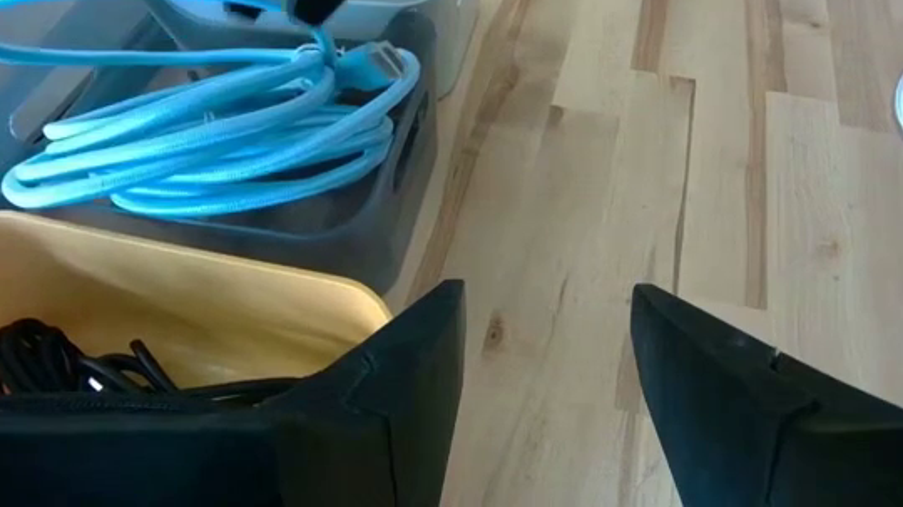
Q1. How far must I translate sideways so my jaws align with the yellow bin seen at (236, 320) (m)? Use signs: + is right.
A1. -0.125

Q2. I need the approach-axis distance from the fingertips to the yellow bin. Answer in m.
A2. 0.108

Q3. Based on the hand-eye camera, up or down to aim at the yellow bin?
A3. down

